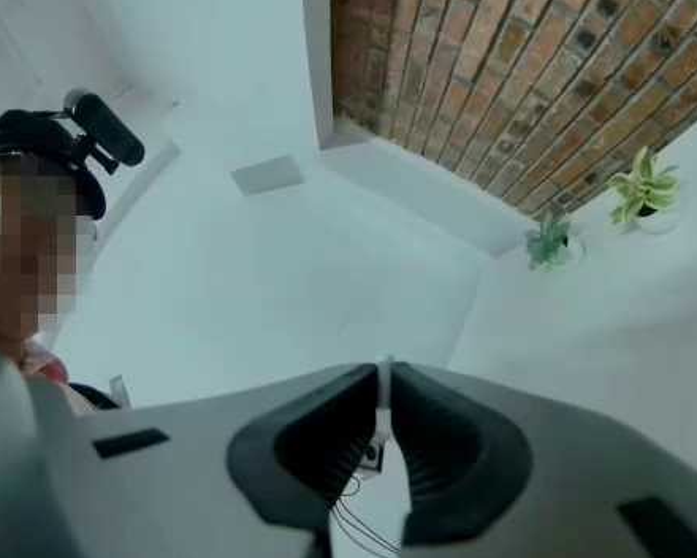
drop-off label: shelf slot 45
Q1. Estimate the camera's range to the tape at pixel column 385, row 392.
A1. Looks like 11 cm.

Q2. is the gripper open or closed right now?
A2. the gripper looks slightly open, with a narrow gap between its fingers.

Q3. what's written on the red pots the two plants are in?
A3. the pots are white, not red

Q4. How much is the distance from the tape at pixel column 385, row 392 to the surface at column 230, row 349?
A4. Roughly 75 cm in a straight line.

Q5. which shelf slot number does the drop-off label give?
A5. the label says shelf slot 45.

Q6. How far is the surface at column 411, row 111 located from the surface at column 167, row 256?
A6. ~97 cm

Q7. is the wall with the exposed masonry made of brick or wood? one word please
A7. brick

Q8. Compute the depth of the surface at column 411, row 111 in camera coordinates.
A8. That's 55 cm.

